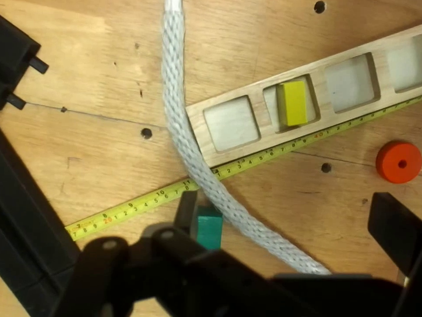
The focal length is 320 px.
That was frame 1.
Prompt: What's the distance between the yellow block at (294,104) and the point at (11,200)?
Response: 24 cm

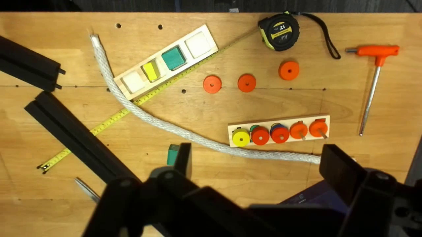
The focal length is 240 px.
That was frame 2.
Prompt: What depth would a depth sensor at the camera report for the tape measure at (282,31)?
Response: 42 cm

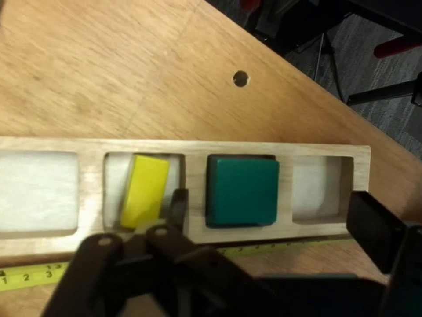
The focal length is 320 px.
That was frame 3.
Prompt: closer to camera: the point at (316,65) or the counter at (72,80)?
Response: The counter at (72,80)

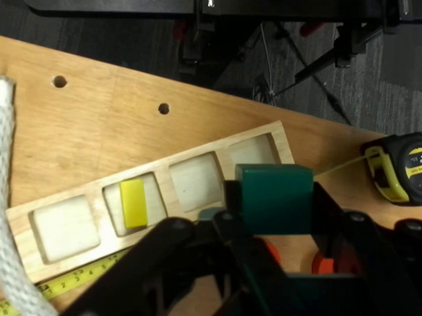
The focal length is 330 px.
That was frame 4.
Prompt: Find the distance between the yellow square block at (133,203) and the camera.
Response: 22 cm

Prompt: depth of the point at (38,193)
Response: 24 cm

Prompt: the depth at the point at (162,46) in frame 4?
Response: 114 cm

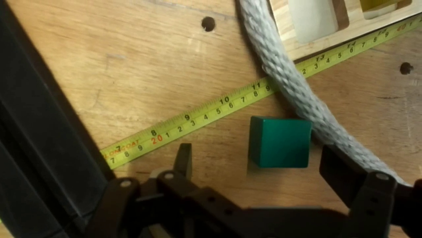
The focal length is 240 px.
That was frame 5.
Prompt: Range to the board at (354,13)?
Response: 16 cm

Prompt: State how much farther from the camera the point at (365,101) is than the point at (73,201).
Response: 4 cm

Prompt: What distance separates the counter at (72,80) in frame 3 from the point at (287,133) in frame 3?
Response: 12 cm

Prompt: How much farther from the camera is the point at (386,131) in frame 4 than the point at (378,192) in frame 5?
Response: 127 cm

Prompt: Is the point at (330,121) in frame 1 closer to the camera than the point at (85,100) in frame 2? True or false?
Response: True

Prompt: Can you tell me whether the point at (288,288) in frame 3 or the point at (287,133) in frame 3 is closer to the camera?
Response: The point at (288,288) in frame 3

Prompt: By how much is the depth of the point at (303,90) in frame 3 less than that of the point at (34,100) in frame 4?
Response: 5 cm

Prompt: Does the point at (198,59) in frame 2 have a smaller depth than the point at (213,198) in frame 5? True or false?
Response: False

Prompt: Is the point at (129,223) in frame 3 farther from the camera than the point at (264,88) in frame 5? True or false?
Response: False

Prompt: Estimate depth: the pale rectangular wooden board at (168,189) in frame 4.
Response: 25 cm

